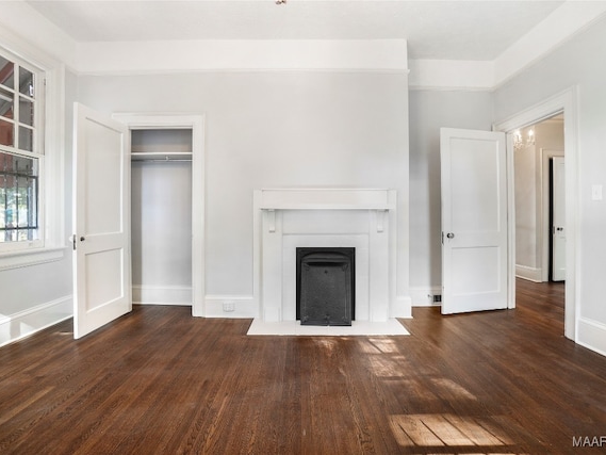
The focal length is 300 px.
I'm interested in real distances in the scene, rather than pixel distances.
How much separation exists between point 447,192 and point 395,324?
5.20 feet

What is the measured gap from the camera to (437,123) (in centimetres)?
373

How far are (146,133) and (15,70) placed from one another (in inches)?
49.0

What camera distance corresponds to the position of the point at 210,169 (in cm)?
327

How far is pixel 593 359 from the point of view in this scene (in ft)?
7.52

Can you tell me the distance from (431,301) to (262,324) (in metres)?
2.10

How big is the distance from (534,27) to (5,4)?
16.1ft

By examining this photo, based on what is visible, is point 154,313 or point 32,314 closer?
point 32,314

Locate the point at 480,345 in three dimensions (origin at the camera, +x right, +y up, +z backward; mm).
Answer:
(1511, -1005, -2547)

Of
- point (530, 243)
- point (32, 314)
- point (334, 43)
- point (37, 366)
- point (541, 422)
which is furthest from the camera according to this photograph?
point (530, 243)

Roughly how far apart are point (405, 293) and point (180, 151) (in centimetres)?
313

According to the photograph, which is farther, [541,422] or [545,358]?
[545,358]

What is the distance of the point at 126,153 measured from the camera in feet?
10.8

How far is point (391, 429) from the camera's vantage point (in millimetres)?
1532

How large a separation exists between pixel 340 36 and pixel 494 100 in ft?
6.90

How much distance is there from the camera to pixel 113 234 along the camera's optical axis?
3091mm

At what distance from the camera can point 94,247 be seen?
2.82 meters

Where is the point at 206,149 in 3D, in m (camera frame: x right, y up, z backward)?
(-1.07, 0.86, -3.27)

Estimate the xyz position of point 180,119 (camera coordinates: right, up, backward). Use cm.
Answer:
(-135, 119, -327)

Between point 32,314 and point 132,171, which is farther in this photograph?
point 132,171

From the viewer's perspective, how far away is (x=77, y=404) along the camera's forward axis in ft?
5.66

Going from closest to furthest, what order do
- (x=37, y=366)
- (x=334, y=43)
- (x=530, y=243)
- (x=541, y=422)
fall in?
(x=541, y=422)
(x=37, y=366)
(x=334, y=43)
(x=530, y=243)

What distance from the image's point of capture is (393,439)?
1.47m
